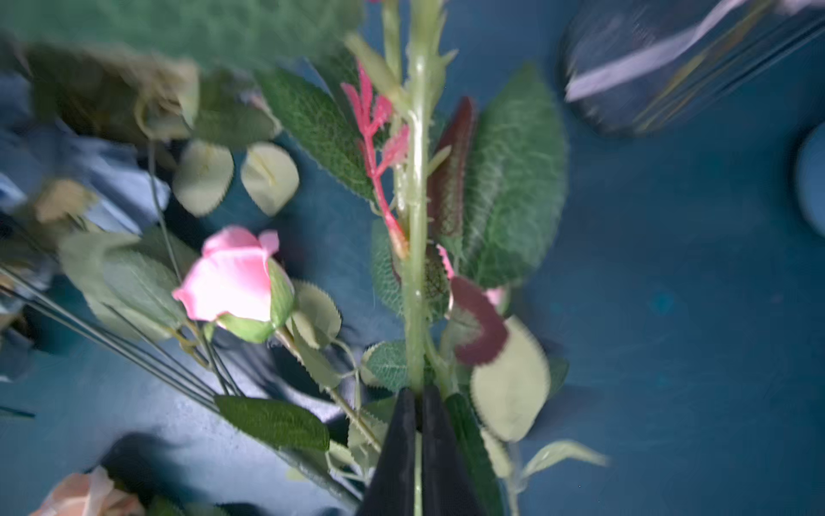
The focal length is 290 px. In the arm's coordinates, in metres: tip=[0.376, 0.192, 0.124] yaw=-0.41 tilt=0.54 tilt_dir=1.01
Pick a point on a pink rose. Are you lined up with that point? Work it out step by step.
Pink rose: pixel (84, 495)
Where the gripper would land: (405, 333)
Offset right in the picture ≈ -0.182 m
Offset up in the picture ≈ -0.078 m
Picture right, in the arm's axes = (cos(yaw), sin(yaw)) = (cos(-0.41), sin(-0.41)) = (0.917, -0.399)
Picture up, in the arm's axes = (-sin(yaw), cos(yaw)) = (0.399, 0.917)
Move = offset right × picture right + offset up × picture up = -0.182 × (0.917, -0.399) + (-0.078) × (0.399, 0.917) = (-0.198, 0.001) m
Target = tip + move = (0.376, 0.192) + (-0.198, 0.001) = (0.178, 0.193) m
Length of the move = √((-0.198)² + 0.001²) = 0.198 m
Lined up (within 0.02 m)? 0.198 ≥ 0.02, so no
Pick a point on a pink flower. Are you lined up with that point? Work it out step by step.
Pink flower: pixel (224, 285)
Where the gripper would land: (405, 333)
Offset right in the picture ≈ -0.100 m
Offset up in the picture ≈ 0.034 m
Picture right, in the arm's axes = (cos(yaw), sin(yaw)) = (cos(-0.41), sin(-0.41)) = (0.917, -0.399)
Picture up, in the arm's axes = (-sin(yaw), cos(yaw)) = (0.399, 0.917)
Move = offset right × picture right + offset up × picture up = -0.100 × (0.917, -0.399) + 0.034 × (0.399, 0.917) = (-0.078, 0.071) m
Target = tip + move = (0.376, 0.192) + (-0.078, 0.071) = (0.298, 0.263) m
Length of the move = √((-0.078)² + 0.071²) = 0.105 m
Lined up (within 0.02 m)? 0.105 ≥ 0.02, so no
